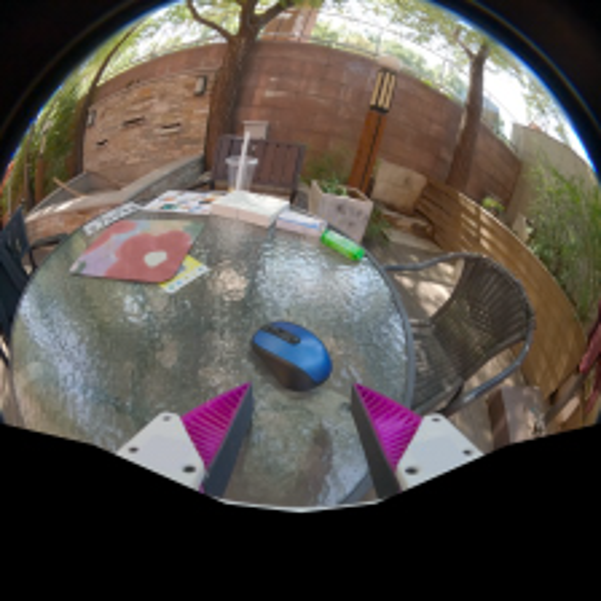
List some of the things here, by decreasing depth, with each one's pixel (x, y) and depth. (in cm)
white box: [258, 130], 243.5 cm
stone planter: [350, 213], 166.6 cm
brown wicker chair: [486, 309], 66.1 cm
clear plastic cup: [248, 167], 53.4 cm
white book: [186, 202], 52.5 cm
white book: [253, 207], 48.5 cm
white book: [293, 221], 48.3 cm
floral mouse pad: [135, 250], 34.3 cm
yellow paper: [191, 269], 33.6 cm
blue computer mouse: [293, 355], 22.9 cm

